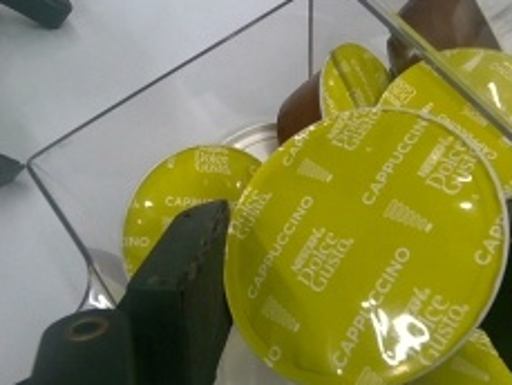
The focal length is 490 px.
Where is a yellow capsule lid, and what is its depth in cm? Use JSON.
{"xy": [204, 175], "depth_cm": 13.4}
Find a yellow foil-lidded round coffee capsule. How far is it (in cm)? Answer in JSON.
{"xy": [367, 245], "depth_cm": 7.4}
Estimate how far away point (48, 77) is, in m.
0.255
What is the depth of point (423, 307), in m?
0.069
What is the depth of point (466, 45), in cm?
15.2
